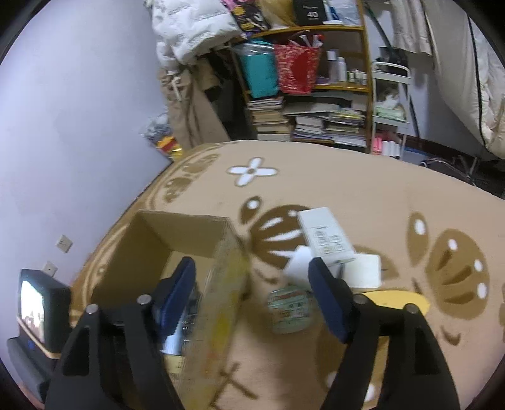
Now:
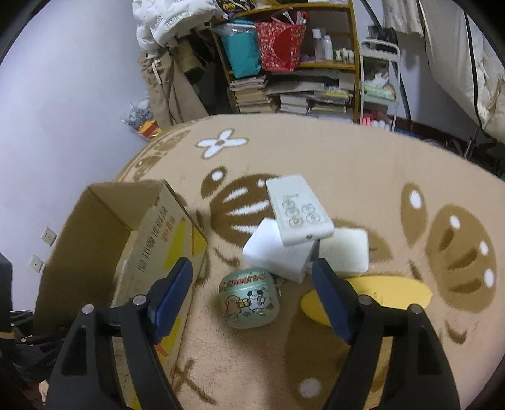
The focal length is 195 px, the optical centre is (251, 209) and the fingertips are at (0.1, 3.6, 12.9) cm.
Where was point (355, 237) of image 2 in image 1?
[371, 260]
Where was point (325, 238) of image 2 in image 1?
[349, 262]
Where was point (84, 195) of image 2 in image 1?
[133, 222]
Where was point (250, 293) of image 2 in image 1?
[291, 306]
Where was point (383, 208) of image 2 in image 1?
[392, 235]
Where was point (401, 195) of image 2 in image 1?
[407, 223]
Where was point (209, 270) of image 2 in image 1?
[252, 287]
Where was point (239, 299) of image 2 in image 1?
[282, 311]
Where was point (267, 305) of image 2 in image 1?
[305, 314]
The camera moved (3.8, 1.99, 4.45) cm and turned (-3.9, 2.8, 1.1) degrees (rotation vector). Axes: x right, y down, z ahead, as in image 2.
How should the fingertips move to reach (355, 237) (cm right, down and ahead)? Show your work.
Match in image 1: (371, 260)
Lens distortion: too large to triangulate
Estimated depth ≈ 17.1 cm
Right of the camera ≈ 10.2 cm
Down from the camera ≈ 2.7 cm
From the fingertips = (right, down, depth) − fingertips = (10.2, 2.7, 17.1) − (0.1, 3.6, 12.9) = (10.1, -0.9, 4.2) cm
Would the fingertips close on that exact spot? no
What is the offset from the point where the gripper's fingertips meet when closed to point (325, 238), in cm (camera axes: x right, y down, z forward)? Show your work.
Match in image 1: (349, 262)
Lens distortion: too large to triangulate
Estimated depth ≈ 17.9 cm
Right of the camera ≈ 7.2 cm
Down from the camera ≈ 2.8 cm
From the fingertips = (right, down, depth) − fingertips = (7.2, 2.8, 17.9) − (0.1, 3.6, 12.9) = (7.1, -0.8, 5.0) cm
Would the fingertips close on that exact spot? no
